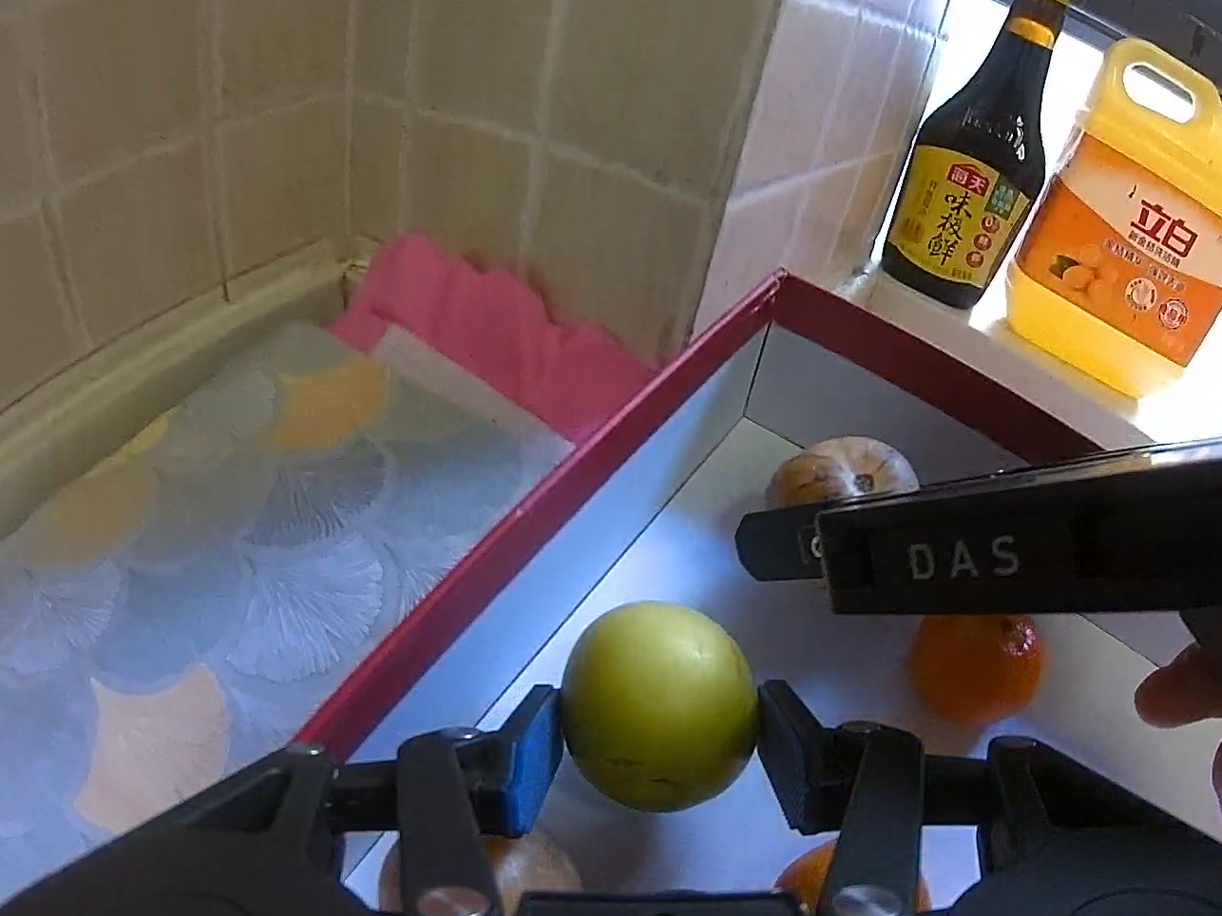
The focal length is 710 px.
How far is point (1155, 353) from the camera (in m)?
0.369
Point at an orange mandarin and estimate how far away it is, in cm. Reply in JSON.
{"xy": [972, 668], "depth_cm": 18.3}
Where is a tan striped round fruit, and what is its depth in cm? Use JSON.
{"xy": [836, 467], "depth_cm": 18.4}
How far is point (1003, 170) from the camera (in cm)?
34.7
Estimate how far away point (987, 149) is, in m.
0.345
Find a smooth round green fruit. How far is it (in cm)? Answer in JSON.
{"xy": [661, 703], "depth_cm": 12.7}
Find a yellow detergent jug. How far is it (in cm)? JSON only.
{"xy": [1142, 244], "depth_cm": 33.1}
